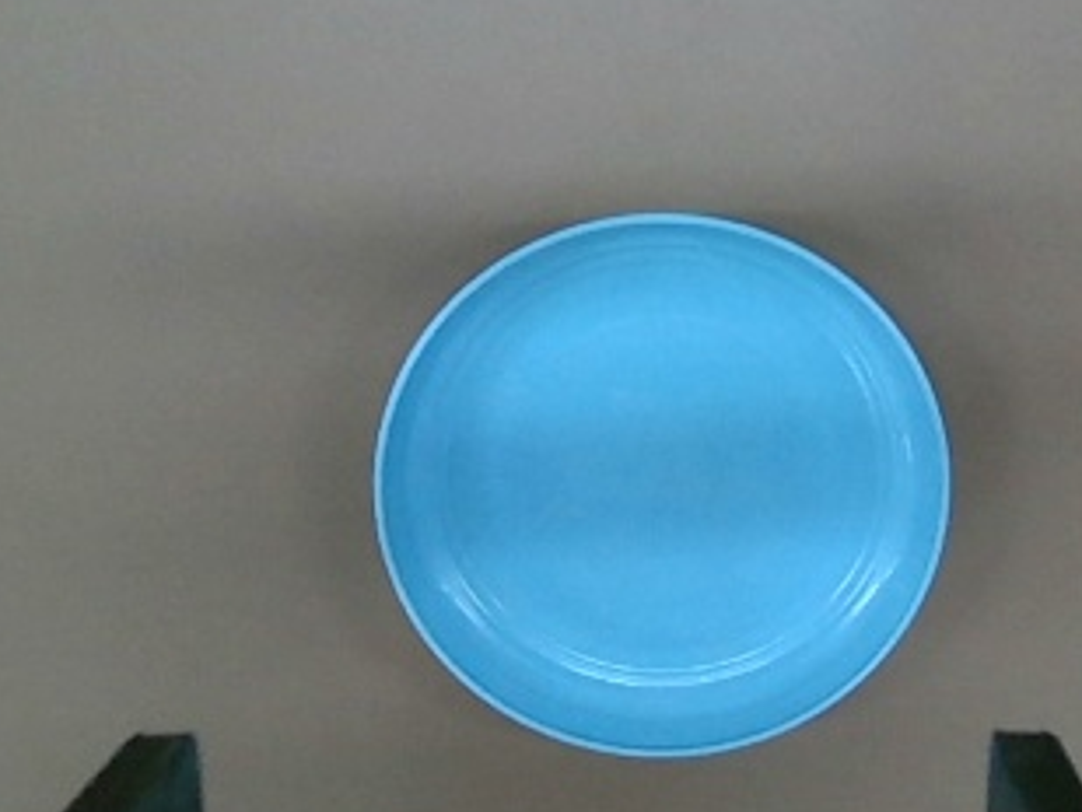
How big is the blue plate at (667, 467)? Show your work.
Real span ≈ 19.7 cm
Opposite edges: (376, 484), (947, 484)
Span in pixels = 947 − 376 = 571 px
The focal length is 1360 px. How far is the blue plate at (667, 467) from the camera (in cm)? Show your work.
Distance = focal length × real span ÷ span in pixels = 1360 × 19.7 ÷ 571 = 46.9 cm
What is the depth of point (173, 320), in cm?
47.4
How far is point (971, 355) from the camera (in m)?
0.484
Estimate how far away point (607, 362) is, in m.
0.477
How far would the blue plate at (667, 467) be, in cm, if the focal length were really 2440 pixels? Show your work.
Distance = focal length × real span ÷ span in pixels = 2440 × 19.7 ÷ 571 = 84.2 cm
